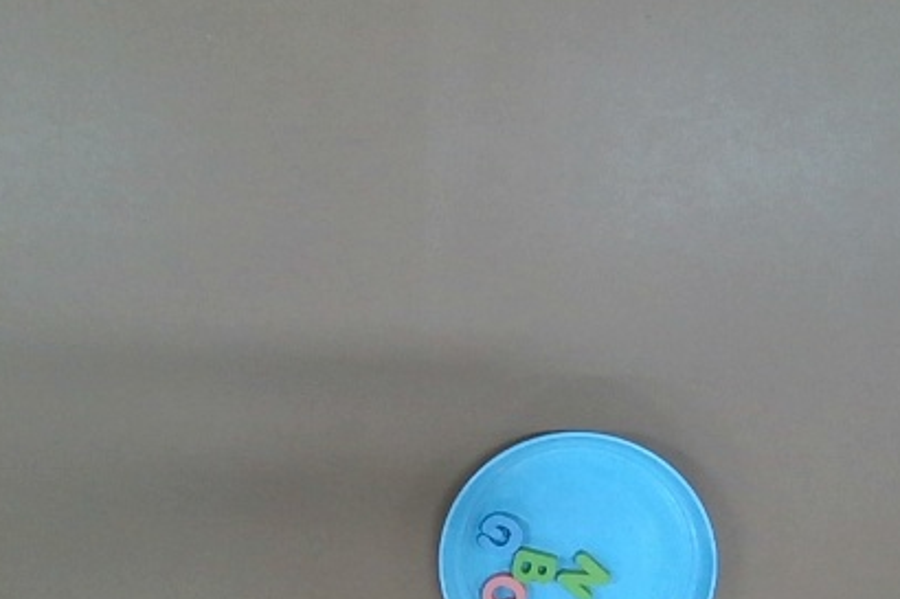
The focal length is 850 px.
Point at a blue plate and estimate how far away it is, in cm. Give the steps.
Pixel: (578, 545)
Opposite edges: (440, 563), (716, 563)
Size in pixels = 716 − 440 = 276 px
Physical size ≈ 19.7 cm
Distance from the camera = focal length × physical size / size in pixels = 850 × 19.7 / 276 = 60.7 cm
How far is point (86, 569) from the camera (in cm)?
64.3
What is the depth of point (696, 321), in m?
0.595
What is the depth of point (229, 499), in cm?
62.9
